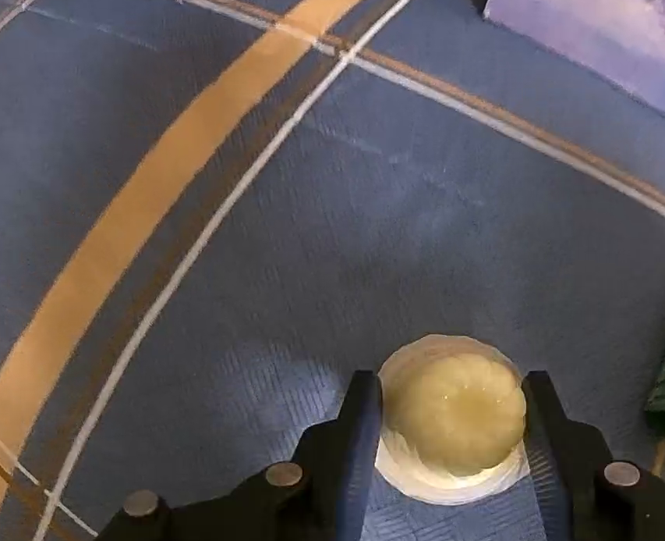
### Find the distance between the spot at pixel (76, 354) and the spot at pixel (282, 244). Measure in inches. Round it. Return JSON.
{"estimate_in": 3}

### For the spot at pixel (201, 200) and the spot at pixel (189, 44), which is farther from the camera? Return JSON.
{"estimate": "spot at pixel (189, 44)"}

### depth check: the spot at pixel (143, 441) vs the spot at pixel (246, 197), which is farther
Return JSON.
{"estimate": "spot at pixel (246, 197)"}

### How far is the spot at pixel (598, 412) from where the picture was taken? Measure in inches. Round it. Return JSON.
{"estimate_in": 6}

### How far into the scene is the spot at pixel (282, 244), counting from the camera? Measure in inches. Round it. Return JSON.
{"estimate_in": 7}

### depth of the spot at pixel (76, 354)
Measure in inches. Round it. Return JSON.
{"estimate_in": 6}

